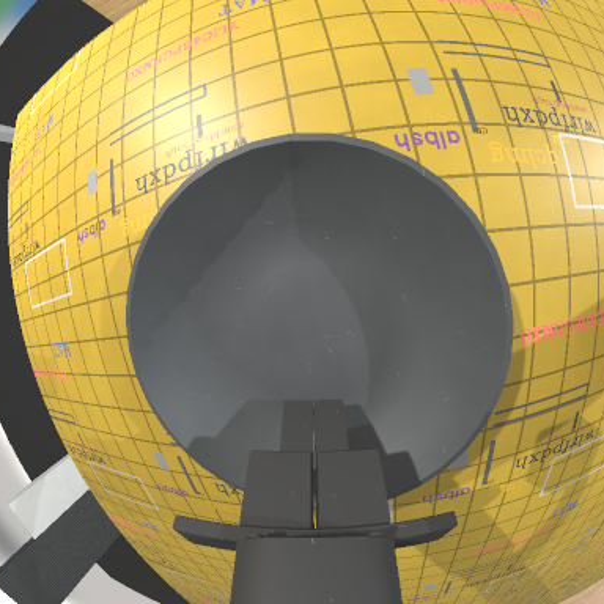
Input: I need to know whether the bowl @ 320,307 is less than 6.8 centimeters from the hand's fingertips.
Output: yes
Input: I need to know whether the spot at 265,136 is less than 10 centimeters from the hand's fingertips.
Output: no
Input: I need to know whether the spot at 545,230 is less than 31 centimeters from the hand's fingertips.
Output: yes
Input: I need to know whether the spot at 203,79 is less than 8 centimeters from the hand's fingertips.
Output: no
